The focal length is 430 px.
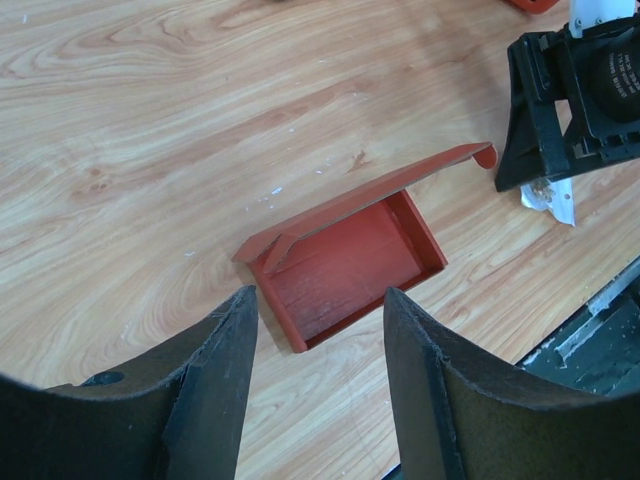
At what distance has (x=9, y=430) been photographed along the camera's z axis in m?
0.036

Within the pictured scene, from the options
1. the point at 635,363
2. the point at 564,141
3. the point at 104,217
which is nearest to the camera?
the point at 104,217

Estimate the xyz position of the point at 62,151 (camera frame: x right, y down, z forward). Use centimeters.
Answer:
(-17.5, -6.0, 29.4)

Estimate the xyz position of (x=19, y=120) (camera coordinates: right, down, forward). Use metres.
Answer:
(-0.204, -0.081, 0.292)

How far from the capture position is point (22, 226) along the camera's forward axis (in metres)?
0.275

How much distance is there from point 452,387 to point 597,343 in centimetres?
36.5

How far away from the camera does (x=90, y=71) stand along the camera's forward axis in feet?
1.031

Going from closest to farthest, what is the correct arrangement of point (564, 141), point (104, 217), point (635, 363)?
point (104, 217), point (564, 141), point (635, 363)

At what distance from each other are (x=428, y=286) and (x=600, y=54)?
199mm

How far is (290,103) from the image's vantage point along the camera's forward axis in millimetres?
351

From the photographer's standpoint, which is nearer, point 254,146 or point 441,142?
point 254,146

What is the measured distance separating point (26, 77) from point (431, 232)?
1.047 feet

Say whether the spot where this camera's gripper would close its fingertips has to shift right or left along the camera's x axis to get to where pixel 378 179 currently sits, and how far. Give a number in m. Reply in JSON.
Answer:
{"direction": "right", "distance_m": 0.044}

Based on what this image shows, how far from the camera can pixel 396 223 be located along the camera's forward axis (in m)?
0.344

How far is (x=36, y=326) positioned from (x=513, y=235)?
363 millimetres

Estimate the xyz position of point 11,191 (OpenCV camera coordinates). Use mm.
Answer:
(-200, -31, 279)

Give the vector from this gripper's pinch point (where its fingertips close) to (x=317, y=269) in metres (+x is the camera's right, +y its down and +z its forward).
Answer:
(-0.002, 0.003, 0.168)

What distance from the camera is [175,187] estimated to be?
1.009 feet

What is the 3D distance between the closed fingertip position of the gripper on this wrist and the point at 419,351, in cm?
6.0

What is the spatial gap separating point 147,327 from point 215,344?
0.208 metres

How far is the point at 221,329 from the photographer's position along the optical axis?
10.2cm

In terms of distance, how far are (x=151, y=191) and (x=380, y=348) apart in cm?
19.8

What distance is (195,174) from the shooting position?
314 millimetres

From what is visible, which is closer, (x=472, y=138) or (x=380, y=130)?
(x=380, y=130)

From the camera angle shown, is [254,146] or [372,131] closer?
[254,146]

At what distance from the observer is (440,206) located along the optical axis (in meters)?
0.362

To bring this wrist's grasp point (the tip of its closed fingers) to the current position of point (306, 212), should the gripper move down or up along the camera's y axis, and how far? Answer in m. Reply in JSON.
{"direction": "up", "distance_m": 0.039}
